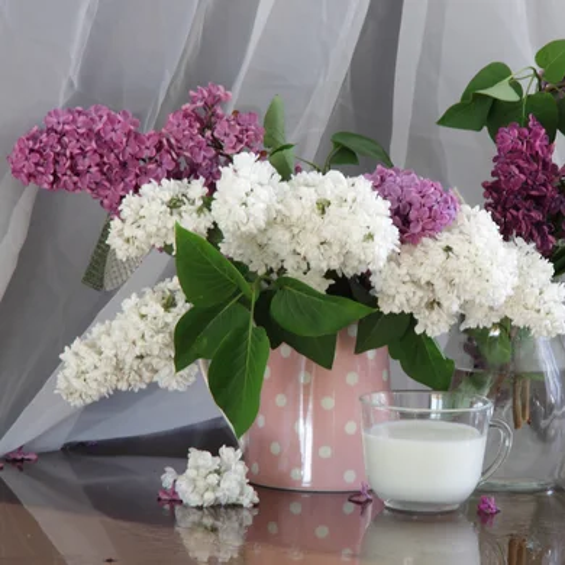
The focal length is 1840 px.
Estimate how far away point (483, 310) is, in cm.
144.3
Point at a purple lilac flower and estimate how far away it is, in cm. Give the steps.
Position in the image: (132, 151)
Endpoints: (10, 165), (262, 131)
Size in pixels = √((262 − 10)² + (165 − 131)²) = 254 px
True size ≈ 20.2 cm
Distance = focal length × true size ÷ size in pixels = 1840 × 20.2 ÷ 254 = 146.3 cm
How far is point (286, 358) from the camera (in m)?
1.504
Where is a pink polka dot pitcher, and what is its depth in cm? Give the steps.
Position in the image: (313, 419)
Endpoints: (277, 487), (355, 326)
Size in pixels = √((355 − 277)² + (487 − 326)²) = 179 px
True size ≈ 14.7 cm
Distance = focal length × true size ÷ size in pixels = 1840 × 14.7 ÷ 179 = 151.1 cm
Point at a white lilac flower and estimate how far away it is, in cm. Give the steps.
Position in the image: (302, 222)
Endpoints: (213, 203), (397, 242)
Size in pixels = √((397 − 213)² + (242 − 203)²) = 188 px
True size ≈ 14.0 cm
Distance = focal length × true size ÷ size in pixels = 1840 × 14.0 ÷ 188 = 137.0 cm
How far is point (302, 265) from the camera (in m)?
1.402
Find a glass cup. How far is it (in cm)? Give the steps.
Position in the image: (428, 446)
Endpoints: (364, 451), (512, 442)
Size in pixels = √((512 − 364)² + (451 − 442)²) = 148 px
True size ≈ 11.5 cm
Distance = focal length × true size ÷ size in pixels = 1840 × 11.5 ÷ 148 = 143.0 cm
